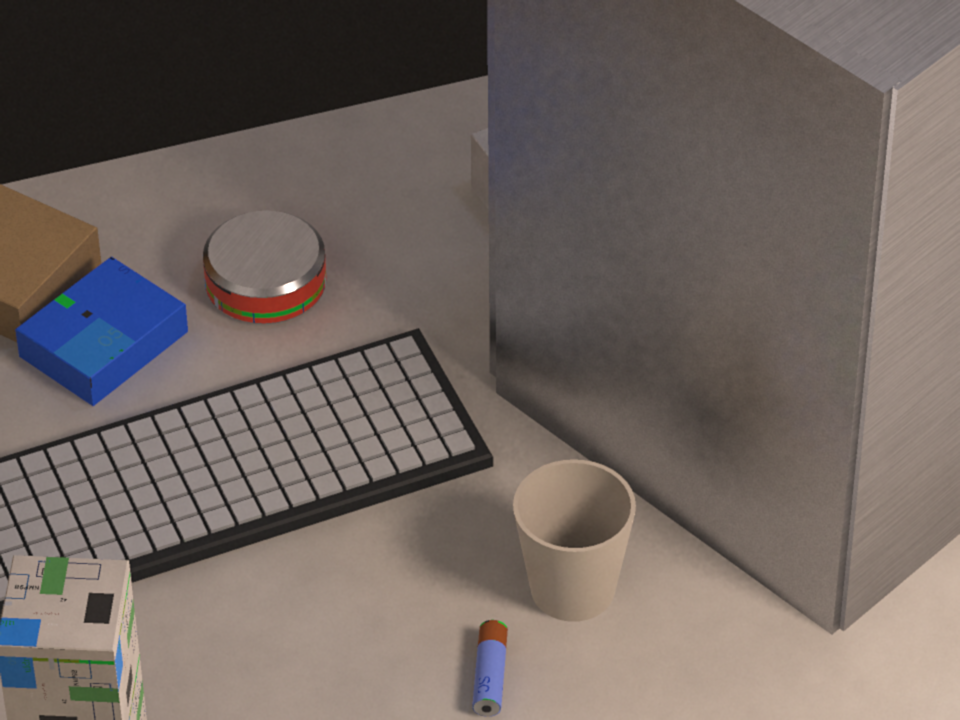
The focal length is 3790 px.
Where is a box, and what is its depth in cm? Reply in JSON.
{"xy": [102, 330], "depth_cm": 259.1}
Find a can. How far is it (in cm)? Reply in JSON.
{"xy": [264, 267], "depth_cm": 262.3}
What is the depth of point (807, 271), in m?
2.243
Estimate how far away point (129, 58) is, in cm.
315.6
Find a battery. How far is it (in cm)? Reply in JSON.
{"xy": [490, 668], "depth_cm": 240.0}
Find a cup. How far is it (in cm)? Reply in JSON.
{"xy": [573, 536], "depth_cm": 247.1}
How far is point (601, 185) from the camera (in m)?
2.354
